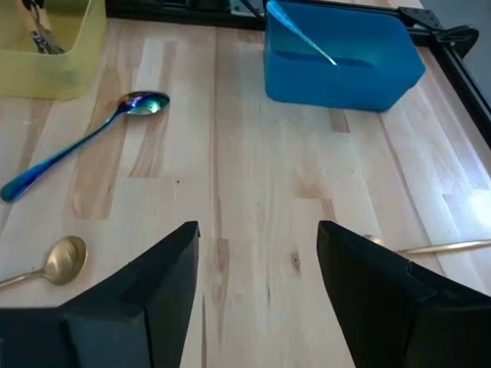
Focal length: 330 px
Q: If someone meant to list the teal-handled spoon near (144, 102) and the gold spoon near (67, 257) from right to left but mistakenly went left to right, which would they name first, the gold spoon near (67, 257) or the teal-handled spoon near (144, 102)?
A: the gold spoon
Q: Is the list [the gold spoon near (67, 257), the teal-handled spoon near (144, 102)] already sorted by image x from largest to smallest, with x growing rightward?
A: no
